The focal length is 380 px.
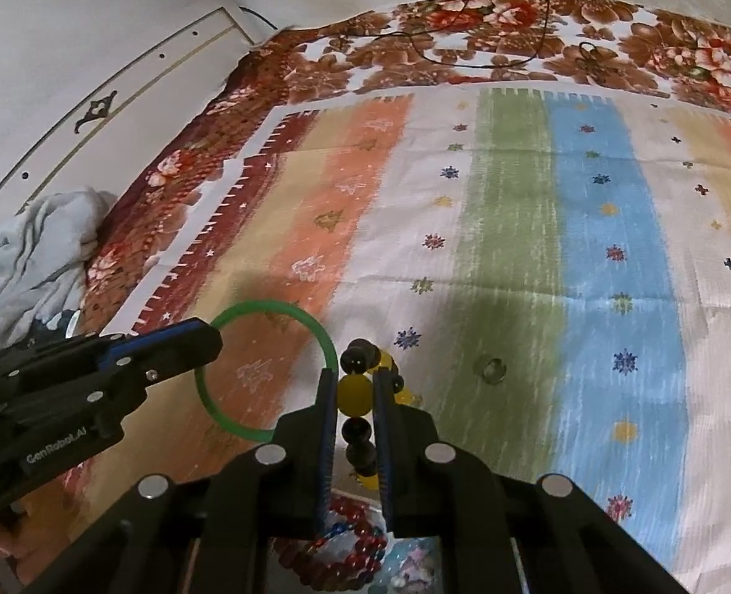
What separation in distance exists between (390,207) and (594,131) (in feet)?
1.044

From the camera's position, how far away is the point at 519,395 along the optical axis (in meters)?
0.268

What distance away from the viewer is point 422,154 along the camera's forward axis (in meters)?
0.483

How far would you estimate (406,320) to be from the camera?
13.34 inches

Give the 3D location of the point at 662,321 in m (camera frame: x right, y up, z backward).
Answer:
(0.260, -0.023, -0.256)

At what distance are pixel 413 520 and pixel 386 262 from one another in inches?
13.10

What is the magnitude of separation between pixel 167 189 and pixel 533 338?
66.5 centimetres

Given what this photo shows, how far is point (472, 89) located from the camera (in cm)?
55.4

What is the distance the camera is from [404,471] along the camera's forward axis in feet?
0.240

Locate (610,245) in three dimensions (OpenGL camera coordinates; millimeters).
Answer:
(245, 50, -318)

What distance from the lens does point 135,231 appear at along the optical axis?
0.578 m

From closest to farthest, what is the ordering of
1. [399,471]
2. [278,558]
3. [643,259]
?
[399,471]
[278,558]
[643,259]

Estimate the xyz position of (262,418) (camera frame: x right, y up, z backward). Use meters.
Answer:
(-0.089, -0.106, -0.310)

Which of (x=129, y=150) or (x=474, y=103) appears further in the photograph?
(x=129, y=150)

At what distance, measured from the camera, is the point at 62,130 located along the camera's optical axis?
1.962 feet

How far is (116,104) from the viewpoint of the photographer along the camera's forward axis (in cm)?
69.6

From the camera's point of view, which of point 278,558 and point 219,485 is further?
point 278,558

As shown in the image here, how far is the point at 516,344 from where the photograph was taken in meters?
0.294

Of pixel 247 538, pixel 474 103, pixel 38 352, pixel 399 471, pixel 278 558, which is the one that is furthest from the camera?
pixel 474 103

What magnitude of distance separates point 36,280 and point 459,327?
2.092ft

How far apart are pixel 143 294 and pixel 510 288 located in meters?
0.462

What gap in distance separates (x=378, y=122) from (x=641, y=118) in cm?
42.8

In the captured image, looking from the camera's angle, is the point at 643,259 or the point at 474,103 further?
the point at 474,103
